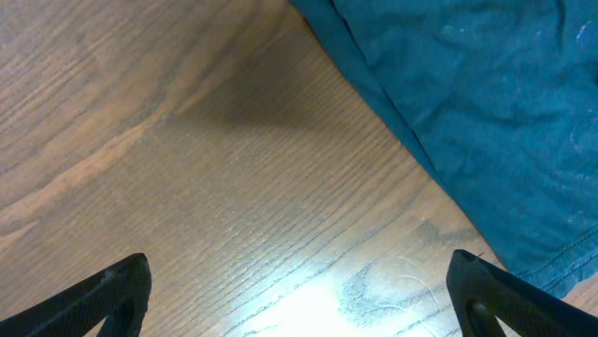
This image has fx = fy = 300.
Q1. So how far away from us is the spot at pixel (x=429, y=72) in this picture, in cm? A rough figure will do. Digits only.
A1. 23

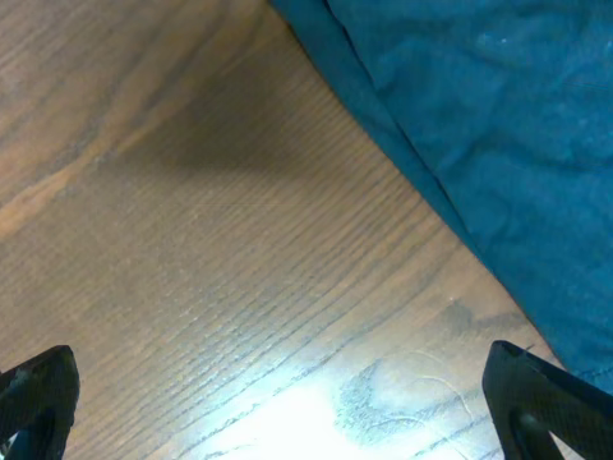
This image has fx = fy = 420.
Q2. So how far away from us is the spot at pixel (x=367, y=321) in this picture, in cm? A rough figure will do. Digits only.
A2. 23

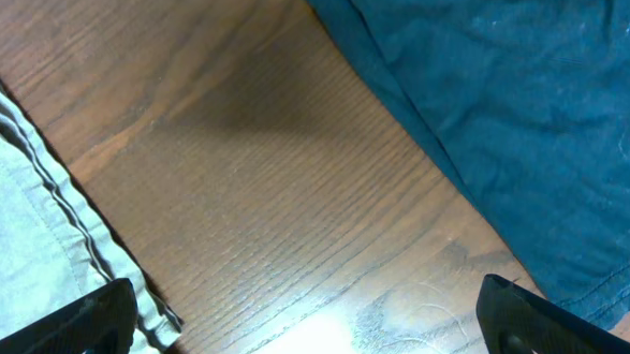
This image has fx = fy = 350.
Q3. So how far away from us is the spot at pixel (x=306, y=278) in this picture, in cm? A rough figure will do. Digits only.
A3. 23

